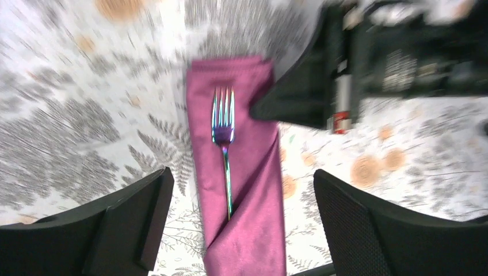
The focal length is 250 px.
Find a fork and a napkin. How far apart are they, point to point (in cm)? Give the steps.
Fork: at (222, 108), depth ≈ 24.3 cm
Napkin: at (244, 241), depth ≈ 26.6 cm
Difference across the image ≈ 14.1 cm
Depth difference = 26.6 - 24.3 = 2.3 cm
Total distance = sqrt(difference across the image^2 + depth difference^2) = sqrt(14.1^2 + 2.3^2) = 14.3 cm
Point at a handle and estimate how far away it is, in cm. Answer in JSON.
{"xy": [224, 148], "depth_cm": 25.2}
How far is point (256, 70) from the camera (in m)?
0.23
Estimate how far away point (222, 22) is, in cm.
24.7
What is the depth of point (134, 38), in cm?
23.4
